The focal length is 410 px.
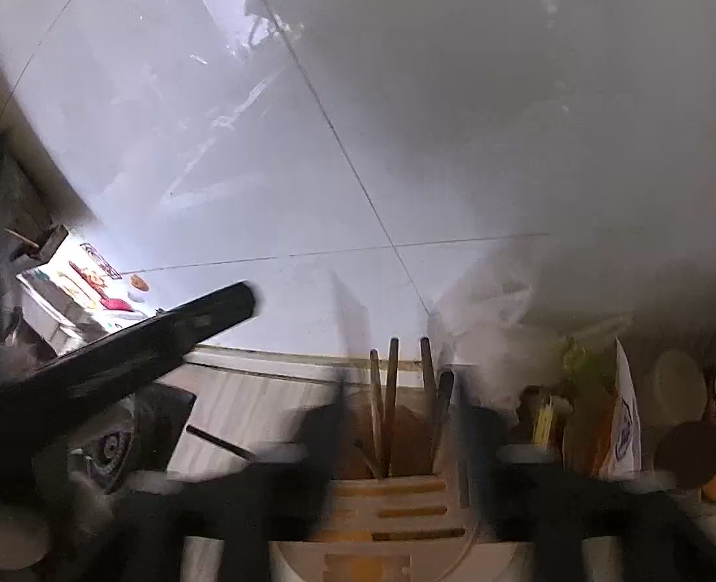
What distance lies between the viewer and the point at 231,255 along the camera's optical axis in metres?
0.42

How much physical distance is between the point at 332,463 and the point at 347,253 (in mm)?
289

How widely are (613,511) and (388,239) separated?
0.29m

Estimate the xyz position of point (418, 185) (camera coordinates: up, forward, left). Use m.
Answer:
(0.074, 0.276, -0.042)

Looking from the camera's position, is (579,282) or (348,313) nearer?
(579,282)

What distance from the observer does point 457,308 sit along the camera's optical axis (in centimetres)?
37.5

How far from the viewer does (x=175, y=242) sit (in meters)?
0.44

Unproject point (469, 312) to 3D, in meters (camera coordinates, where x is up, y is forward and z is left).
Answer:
(-0.021, 0.374, -0.104)

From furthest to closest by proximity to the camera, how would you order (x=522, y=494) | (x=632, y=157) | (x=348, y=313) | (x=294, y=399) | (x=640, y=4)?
(x=294, y=399)
(x=348, y=313)
(x=632, y=157)
(x=640, y=4)
(x=522, y=494)

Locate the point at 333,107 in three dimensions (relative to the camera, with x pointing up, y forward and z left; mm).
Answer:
(118, 245, 18)

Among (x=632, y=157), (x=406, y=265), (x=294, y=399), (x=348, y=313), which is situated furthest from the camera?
(x=294, y=399)

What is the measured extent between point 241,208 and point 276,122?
110 mm

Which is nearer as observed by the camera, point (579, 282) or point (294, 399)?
point (579, 282)

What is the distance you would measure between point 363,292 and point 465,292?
102 millimetres

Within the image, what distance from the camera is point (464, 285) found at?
0.35m

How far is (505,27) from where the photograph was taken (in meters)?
0.17

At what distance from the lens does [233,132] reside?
0.29 metres

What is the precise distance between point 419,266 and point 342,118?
146 mm

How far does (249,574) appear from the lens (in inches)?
2.02

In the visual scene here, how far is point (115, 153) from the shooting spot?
0.35 metres

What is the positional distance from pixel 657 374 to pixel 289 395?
1.604 feet

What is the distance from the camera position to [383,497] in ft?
0.80
